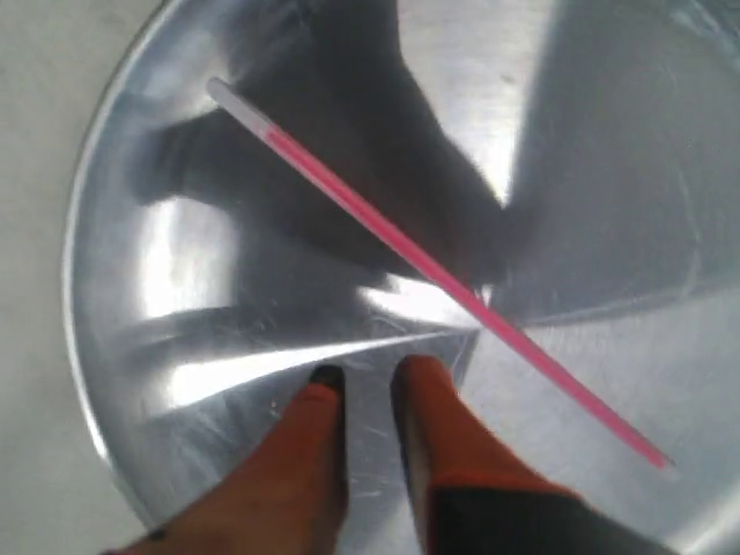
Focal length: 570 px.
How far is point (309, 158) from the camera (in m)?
0.173
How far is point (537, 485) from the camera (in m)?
0.073
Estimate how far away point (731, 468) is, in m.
0.186
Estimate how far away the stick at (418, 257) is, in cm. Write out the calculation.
Physical size ≈ 18.9 cm
Edges: (209, 82), (668, 466)
Apparent size = √((668 - 209)² + (466 - 82)²) = 598 px
Depth = focal length × physical size / apparent size = 570 × 18.9 / 598 = 18.0 cm
